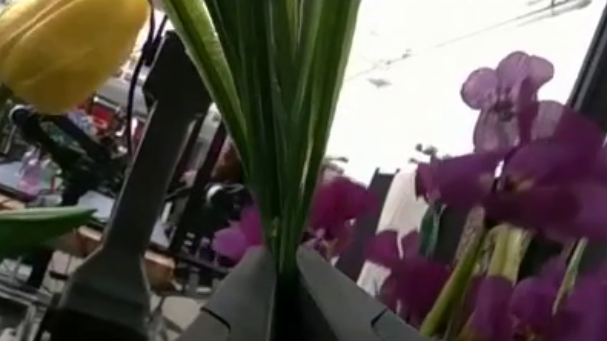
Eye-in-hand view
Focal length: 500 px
**Question:** Please tell me the depth of point (168,137) as seen from the camera. Report lengths in centimetres. Tell me briefly.
**Answer:** The depth is 45.8 centimeters.

**Question:** Please tell me the depth of point (148,221) as seen from the camera. Report lengths in centimetres. Tell me briefly.
**Answer:** The depth is 42.9 centimeters.

**Question:** Please tell me the depth of point (249,323) as seen from the camera. Report lengths in centimetres. Tell me briefly.
**Answer:** The depth is 6.9 centimeters.

